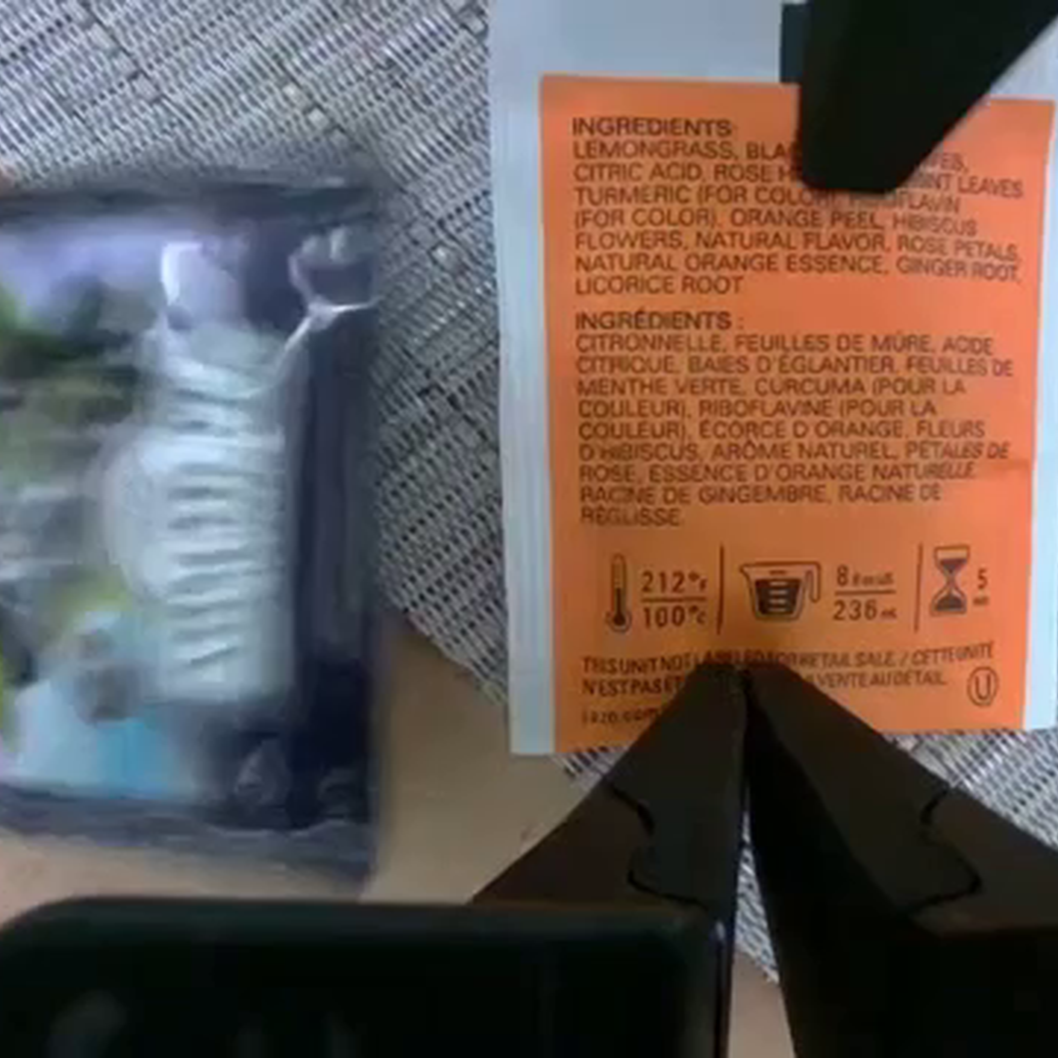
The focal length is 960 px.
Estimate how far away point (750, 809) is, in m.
0.094
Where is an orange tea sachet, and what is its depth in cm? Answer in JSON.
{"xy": [792, 415], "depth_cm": 10.5}
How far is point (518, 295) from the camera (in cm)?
10.3
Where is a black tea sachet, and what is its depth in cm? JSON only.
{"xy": [60, 530], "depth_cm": 9.9}
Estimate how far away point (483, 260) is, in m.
0.104
